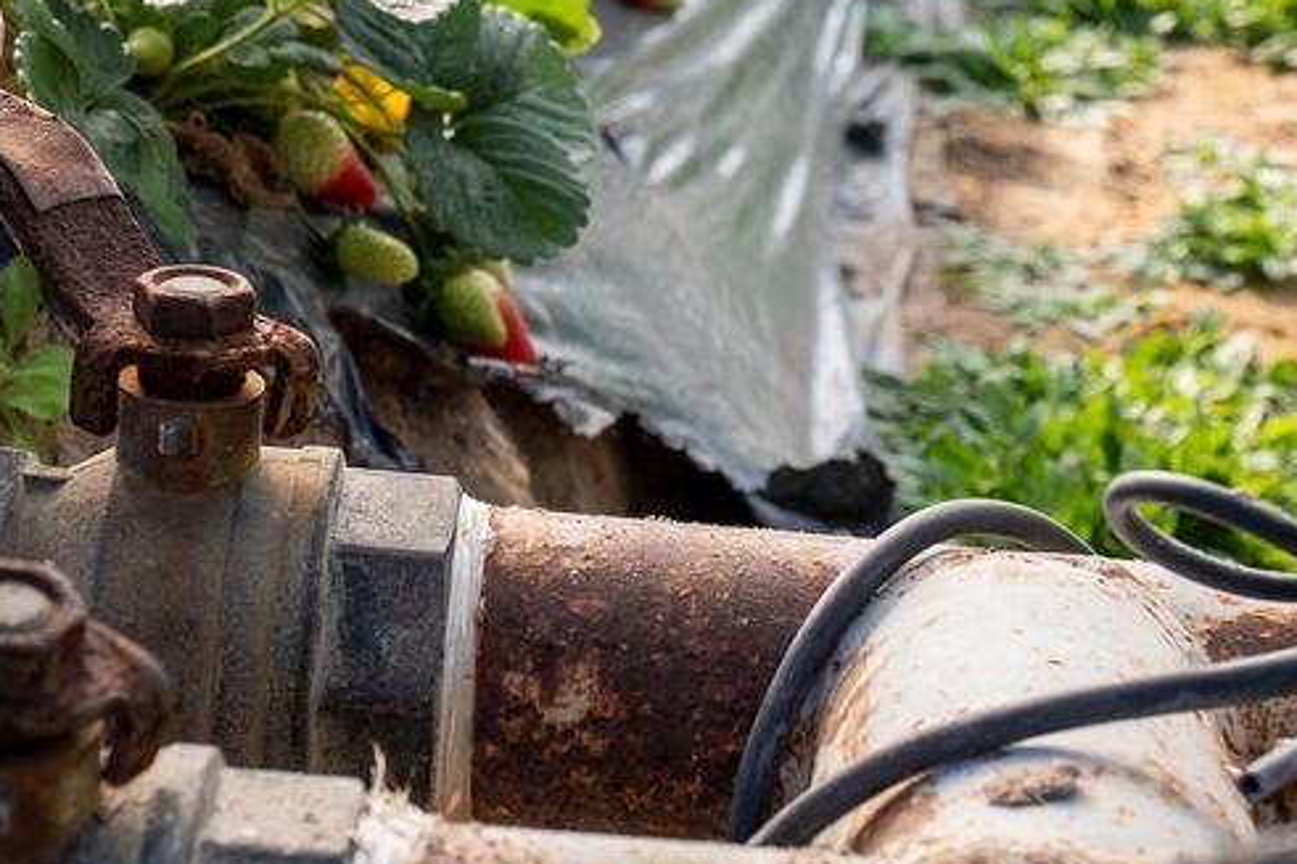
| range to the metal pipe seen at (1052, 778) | 0.680 m |
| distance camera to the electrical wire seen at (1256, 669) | 0.676 m |
